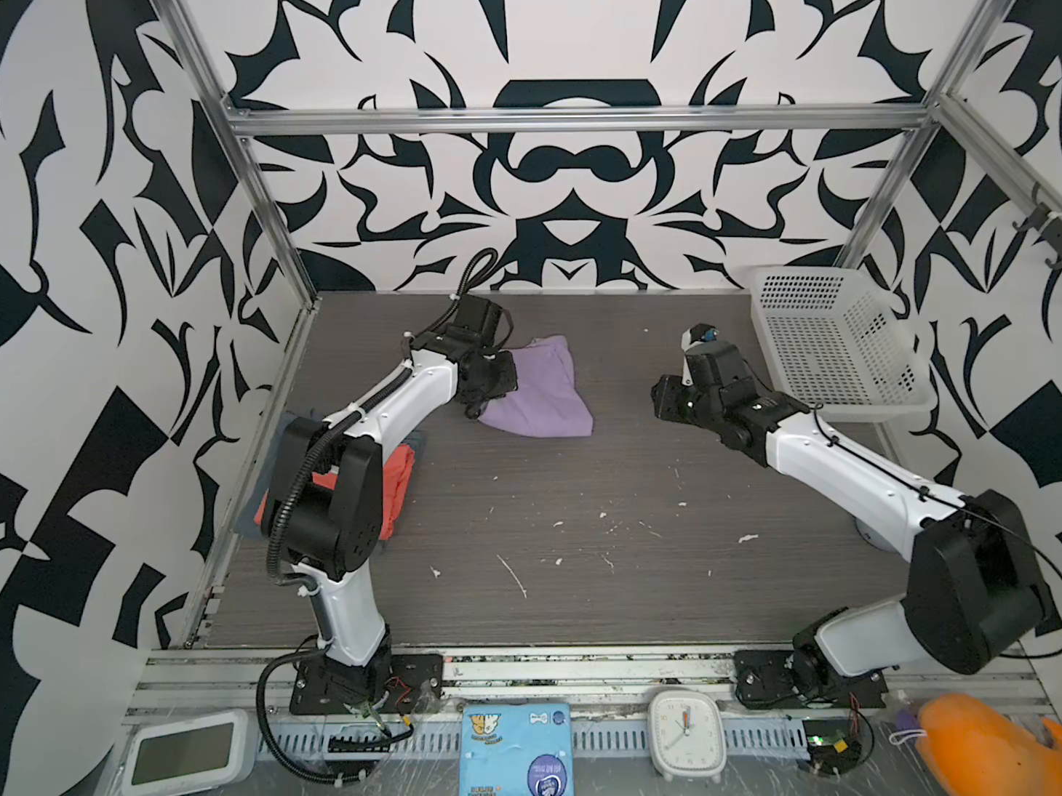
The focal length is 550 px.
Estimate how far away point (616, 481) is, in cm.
95.5
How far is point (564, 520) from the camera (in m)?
0.906
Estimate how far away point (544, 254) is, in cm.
119.8
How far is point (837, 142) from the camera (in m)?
1.011
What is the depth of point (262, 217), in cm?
109.4
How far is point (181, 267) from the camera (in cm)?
86.2
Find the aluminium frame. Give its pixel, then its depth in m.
(936, 116), 0.914 m
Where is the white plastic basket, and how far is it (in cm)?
(834, 347), 113.9 cm
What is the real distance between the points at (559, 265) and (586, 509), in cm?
55.2
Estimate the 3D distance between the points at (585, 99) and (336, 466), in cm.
74.6
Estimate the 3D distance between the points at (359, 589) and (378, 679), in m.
0.163
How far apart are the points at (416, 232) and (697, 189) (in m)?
0.577
